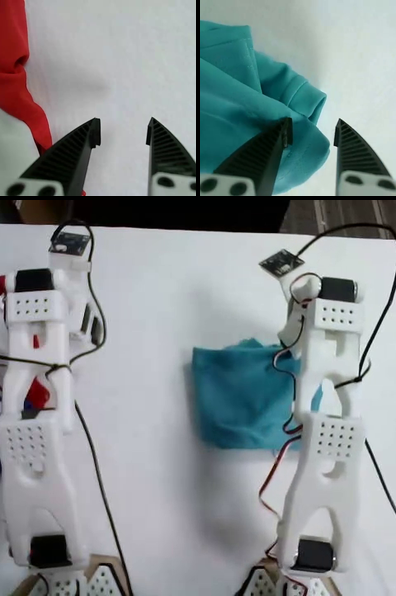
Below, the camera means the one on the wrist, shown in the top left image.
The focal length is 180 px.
**So how far away from us is the spot at pixel 67,51 in this picture?**
Roughly 162 millimetres.

**From the camera's viewpoint, is the red shirt at 7,69 closer in than the spot at pixel 36,116? Answer yes or no.**
Yes.

**What distance is the spot at pixel 132,22 from the camera at?**
Roughly 152 millimetres.

**Let me check the distance from the red shirt at 7,69 to the spot at pixel 164,181.**
Roughly 122 millimetres.

